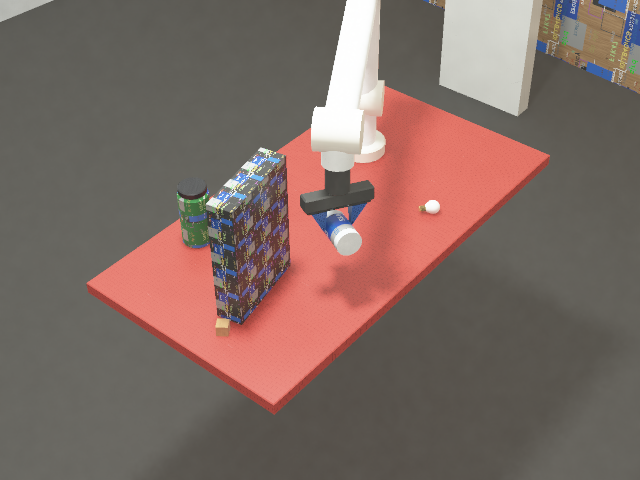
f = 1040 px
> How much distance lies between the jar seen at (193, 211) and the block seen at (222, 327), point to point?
0.9 feet
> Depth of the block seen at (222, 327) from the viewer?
6.6 feet
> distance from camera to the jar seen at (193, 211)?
7.1 feet
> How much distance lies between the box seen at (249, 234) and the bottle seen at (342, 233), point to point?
0.6 feet
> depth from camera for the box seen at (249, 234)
6.4 feet
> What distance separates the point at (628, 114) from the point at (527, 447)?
5.8 feet
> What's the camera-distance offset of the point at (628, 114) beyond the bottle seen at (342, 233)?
7.0 feet
